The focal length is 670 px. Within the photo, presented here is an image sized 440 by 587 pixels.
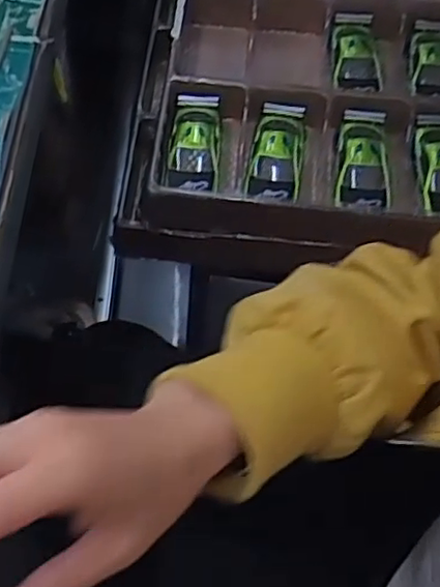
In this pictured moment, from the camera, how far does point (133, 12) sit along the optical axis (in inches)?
59.61

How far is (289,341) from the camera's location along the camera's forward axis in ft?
1.14

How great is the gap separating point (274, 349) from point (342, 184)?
0.35 metres

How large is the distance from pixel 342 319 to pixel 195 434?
0.364ft

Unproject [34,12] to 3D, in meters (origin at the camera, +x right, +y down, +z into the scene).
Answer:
(-0.134, -0.202, 0.492)

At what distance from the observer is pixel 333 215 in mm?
615

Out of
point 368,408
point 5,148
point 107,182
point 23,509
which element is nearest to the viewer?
point 23,509

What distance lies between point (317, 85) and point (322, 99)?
3.9 cm

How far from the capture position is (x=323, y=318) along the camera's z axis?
0.35 metres

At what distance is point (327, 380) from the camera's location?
13.42 inches

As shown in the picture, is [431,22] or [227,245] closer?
[227,245]

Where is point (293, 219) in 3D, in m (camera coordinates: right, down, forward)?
(0.066, -0.066, 0.626)

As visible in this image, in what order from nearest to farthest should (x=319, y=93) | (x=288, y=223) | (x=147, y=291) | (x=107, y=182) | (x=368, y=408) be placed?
(x=368, y=408) → (x=288, y=223) → (x=319, y=93) → (x=147, y=291) → (x=107, y=182)

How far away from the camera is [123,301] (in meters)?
1.31

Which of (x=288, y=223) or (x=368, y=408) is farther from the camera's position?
(x=288, y=223)

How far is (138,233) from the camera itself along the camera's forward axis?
655 millimetres

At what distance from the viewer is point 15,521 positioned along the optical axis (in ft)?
0.72

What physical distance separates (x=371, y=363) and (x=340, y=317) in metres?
0.03

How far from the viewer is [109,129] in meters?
1.64

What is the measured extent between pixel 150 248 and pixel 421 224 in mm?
253

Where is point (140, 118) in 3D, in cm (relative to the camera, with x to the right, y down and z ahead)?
(-8.6, -18.7, 73.2)

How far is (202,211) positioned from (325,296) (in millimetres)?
285

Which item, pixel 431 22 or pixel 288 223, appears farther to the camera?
pixel 431 22
